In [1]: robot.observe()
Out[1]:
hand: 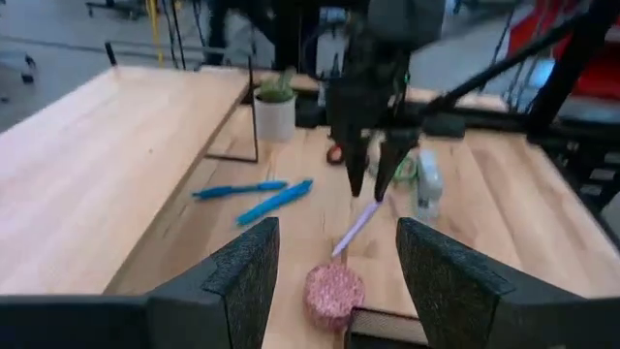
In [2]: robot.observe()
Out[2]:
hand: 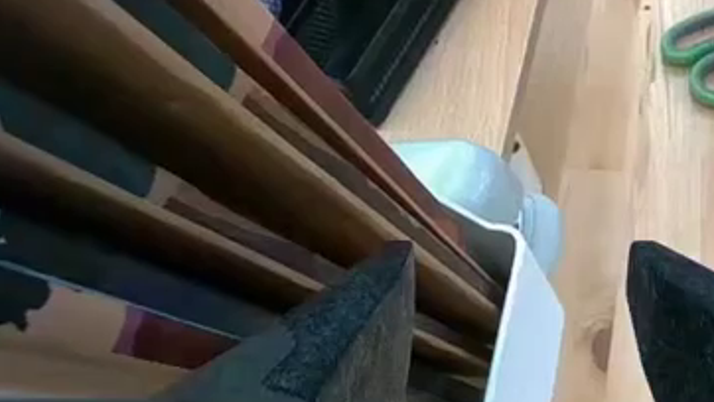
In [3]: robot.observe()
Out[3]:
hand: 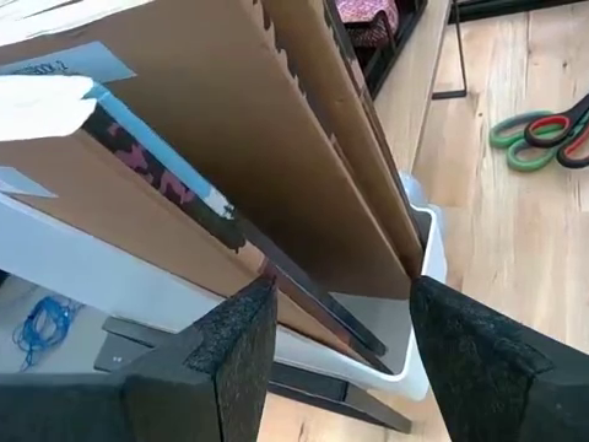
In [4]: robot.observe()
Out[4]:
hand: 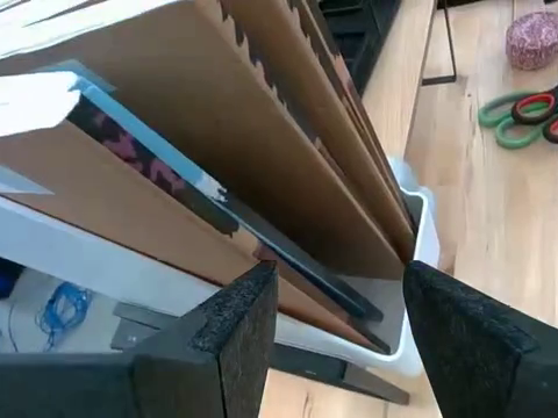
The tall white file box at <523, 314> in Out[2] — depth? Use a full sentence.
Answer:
From the lens, the tall white file box at <523, 314> in Out[2] is about 16.9 cm away.
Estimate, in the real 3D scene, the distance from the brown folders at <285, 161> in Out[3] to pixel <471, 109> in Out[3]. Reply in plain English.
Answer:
Straight-line distance, the brown folders at <285, 161> in Out[3] to pixel <471, 109> in Out[3]: 44.0 cm.
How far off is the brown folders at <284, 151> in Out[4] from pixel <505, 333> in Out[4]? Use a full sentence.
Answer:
Measured in 3D, the distance from pixel <505, 333> in Out[4] to the brown folders at <284, 151> in Out[4] is 7.8 cm.
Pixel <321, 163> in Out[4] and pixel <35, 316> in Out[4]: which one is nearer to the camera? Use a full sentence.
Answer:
Of pixel <321, 163> in Out[4] and pixel <35, 316> in Out[4], nearest the camera position is pixel <321, 163> in Out[4].
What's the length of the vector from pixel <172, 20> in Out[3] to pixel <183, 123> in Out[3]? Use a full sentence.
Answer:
The 3D distance between pixel <172, 20> in Out[3] and pixel <183, 123> in Out[3] comes to 3.7 cm.
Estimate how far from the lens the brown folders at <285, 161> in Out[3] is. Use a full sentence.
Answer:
The estimated depth of the brown folders at <285, 161> in Out[3] from the camera is 12.7 cm.
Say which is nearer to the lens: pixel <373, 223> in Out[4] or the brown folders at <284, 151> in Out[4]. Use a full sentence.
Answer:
For pixel <373, 223> in Out[4] versus the brown folders at <284, 151> in Out[4], closer to the camera is the brown folders at <284, 151> in Out[4].
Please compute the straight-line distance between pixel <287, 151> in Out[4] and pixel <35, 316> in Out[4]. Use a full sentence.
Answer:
The vector from pixel <287, 151> in Out[4] to pixel <35, 316> in Out[4] has a length of 218.0 cm.
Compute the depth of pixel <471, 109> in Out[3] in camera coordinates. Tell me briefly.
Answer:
Pixel <471, 109> in Out[3] sits 48.6 cm from the camera.
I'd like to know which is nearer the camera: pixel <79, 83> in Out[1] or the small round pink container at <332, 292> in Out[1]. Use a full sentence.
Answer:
Depth-wise, of pixel <79, 83> in Out[1] and the small round pink container at <332, 292> in Out[1], the nearer is the small round pink container at <332, 292> in Out[1].
